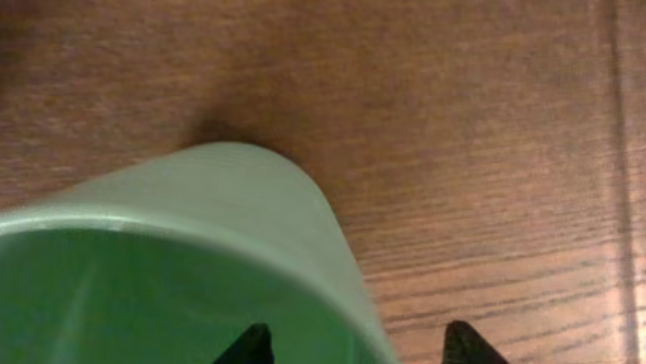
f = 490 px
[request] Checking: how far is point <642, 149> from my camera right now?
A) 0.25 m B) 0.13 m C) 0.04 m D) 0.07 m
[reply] B
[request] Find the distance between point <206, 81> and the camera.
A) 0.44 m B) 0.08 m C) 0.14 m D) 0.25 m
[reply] C
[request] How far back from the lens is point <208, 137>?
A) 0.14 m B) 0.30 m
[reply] A
